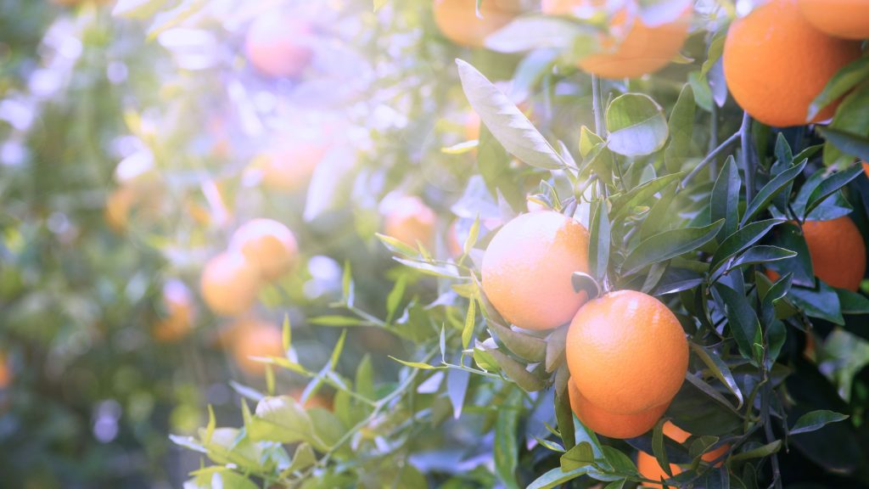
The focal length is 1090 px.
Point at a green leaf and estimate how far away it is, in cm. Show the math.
Pixel: (507, 120)
Opposite edges: (456, 60), (552, 169)
Size in the image = sqrt((552 - 456)^2 + (169 - 60)^2) = 145 px
Physical size: about 8.8 cm
Distance = focal length * physical size / size in the image = 1090 * 8.8 / 145 = 66.2 cm
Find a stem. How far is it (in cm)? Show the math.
Pixel: (748, 155)
Opposite edges: (745, 112), (750, 201)
Size in the image = sqrt((750 - 745)^2 + (201 - 112)^2) = 89 px
Physical size: about 5.8 cm
Distance = focal length * physical size / size in the image = 1090 * 5.8 / 89 = 71.0 cm
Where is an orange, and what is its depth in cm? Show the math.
Pixel: (536, 269)
Opposite edges: (520, 327), (552, 210)
Size in the image = sqrt((552 - 520)^2 + (327 - 210)^2) = 121 px
Physical size: about 7.1 cm
Distance = focal length * physical size / size in the image = 1090 * 7.1 / 121 = 64.0 cm
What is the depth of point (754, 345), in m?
0.65
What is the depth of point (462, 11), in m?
0.87
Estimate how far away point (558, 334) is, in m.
0.66
